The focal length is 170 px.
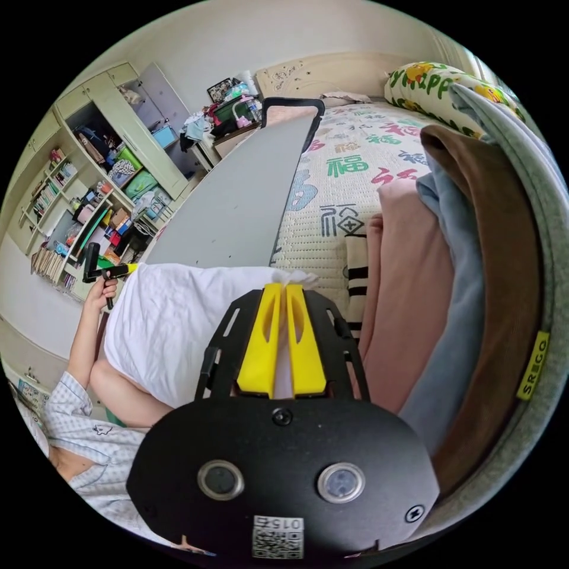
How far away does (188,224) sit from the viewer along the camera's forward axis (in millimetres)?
440

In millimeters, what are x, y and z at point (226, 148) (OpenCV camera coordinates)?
(-678, -1626, 1478)

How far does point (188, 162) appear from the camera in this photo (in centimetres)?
221.1

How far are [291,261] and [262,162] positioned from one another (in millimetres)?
479

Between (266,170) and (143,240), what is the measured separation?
2.26 metres

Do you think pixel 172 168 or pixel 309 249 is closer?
pixel 309 249

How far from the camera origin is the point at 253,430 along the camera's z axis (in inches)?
1.57

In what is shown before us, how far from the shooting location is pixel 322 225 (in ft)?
0.89

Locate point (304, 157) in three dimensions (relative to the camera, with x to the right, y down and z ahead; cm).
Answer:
(6.4, -40.8, 43.0)

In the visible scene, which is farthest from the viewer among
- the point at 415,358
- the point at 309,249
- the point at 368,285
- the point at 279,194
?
the point at 279,194

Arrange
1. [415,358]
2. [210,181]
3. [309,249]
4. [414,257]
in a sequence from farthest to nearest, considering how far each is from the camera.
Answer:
1. [210,181]
2. [309,249]
3. [414,257]
4. [415,358]

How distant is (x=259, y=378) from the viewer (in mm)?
61

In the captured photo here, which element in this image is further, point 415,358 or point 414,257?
point 414,257

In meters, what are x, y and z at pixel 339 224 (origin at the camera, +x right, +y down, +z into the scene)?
(0.092, -0.105, 0.259)

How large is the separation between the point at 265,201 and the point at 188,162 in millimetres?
3259

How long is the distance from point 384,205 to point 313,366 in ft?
0.71

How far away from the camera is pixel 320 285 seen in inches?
8.71

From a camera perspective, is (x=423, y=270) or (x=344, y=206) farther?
(x=344, y=206)

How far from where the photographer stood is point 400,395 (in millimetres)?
97

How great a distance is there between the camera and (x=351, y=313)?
18.5cm

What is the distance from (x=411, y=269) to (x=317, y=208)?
0.22 meters

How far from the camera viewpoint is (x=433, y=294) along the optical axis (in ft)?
0.35

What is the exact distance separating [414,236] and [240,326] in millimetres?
184
